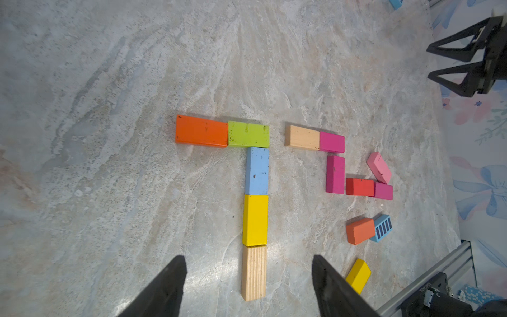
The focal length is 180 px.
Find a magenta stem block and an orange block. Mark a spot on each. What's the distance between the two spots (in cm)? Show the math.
Magenta stem block: pixel (335, 178), depth ≈ 29.9 cm
Orange block: pixel (198, 131), depth ≈ 21.0 cm
Offset across the image ≈ 21.5 cm
Depth offset = 29.9 - 21.0 = 8.9 cm
Total distance = √(offset across the image² + depth offset²) = √(21.5² + 8.9²) = 23.3 cm
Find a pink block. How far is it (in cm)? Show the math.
Location: (375, 162)
Edge pixels: (370, 154), (388, 182)
Size in pixels = √((388 - 370)² + (182 - 154)²) = 33 px
True size ≈ 6.6 cm
Depth = focal length × true size / size in pixels = 180 × 6.6 / 33 = 36.0 cm
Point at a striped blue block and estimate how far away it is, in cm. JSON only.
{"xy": [383, 221], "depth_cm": 34.8}
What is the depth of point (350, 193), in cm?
32.3
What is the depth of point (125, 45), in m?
0.198
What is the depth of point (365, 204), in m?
0.351
